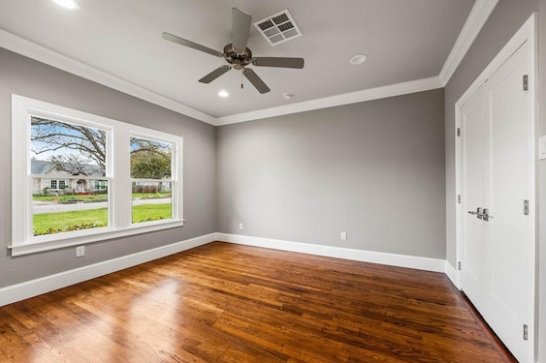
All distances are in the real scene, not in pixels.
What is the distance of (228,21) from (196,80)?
4.36 feet

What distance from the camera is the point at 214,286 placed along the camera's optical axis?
8.64 ft

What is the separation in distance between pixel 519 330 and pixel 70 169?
15.4ft

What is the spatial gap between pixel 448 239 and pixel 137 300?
153 inches

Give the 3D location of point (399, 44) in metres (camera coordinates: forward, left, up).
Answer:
(2.34, -1.36, 1.47)

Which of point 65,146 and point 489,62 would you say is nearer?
point 489,62

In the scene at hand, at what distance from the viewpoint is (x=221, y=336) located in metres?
1.71

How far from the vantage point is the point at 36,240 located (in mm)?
2525

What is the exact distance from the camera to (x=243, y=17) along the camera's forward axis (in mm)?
1753

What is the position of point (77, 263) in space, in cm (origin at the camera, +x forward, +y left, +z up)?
(281, 249, -107)

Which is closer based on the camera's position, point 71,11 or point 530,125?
point 530,125

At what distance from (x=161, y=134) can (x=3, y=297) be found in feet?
8.90

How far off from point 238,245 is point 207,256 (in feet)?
2.65

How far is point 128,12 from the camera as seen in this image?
2050 mm

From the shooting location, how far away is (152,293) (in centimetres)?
245

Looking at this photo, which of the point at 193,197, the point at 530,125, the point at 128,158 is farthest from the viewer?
the point at 193,197

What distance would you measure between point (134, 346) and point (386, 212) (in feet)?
11.1

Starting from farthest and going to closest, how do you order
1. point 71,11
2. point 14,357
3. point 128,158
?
1. point 128,158
2. point 71,11
3. point 14,357

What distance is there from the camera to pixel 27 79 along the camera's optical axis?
2.54 meters

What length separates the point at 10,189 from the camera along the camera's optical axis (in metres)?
2.39

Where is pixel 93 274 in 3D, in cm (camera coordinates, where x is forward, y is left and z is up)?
(292, 238, -126)

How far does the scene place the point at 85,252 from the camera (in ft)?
9.49

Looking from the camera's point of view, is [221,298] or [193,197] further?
[193,197]
